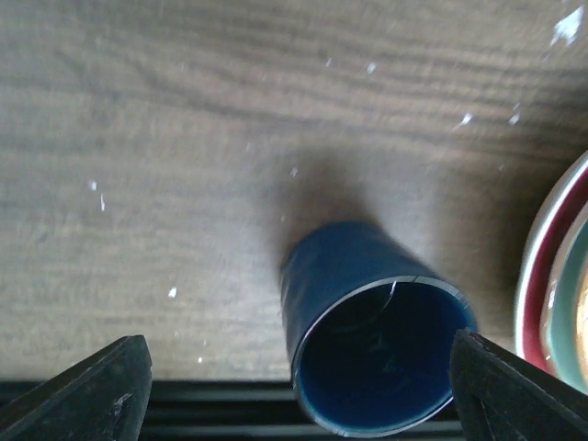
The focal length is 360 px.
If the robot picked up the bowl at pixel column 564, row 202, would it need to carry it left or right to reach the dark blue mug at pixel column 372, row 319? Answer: left
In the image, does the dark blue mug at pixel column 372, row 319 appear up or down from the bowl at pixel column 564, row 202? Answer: down
